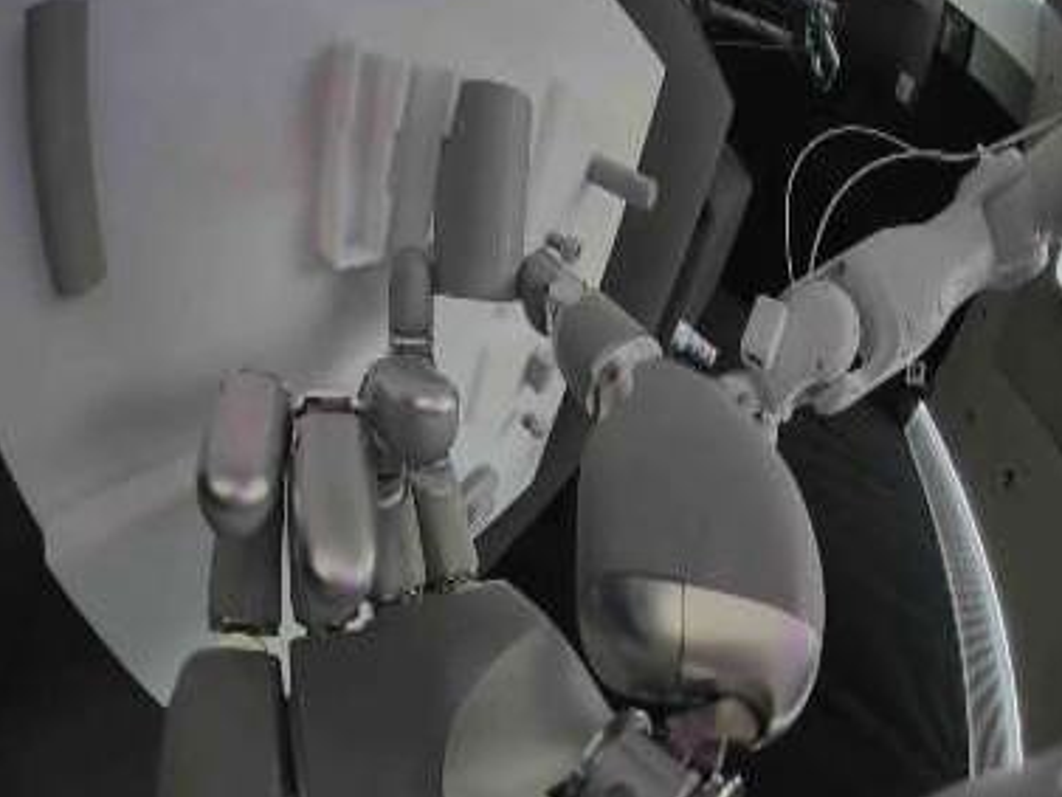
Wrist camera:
**Report the depth value at the grey block.**
0.119 m.

**Estimate the grey block's real width, not how big it looks in the image.**
0.032 m.

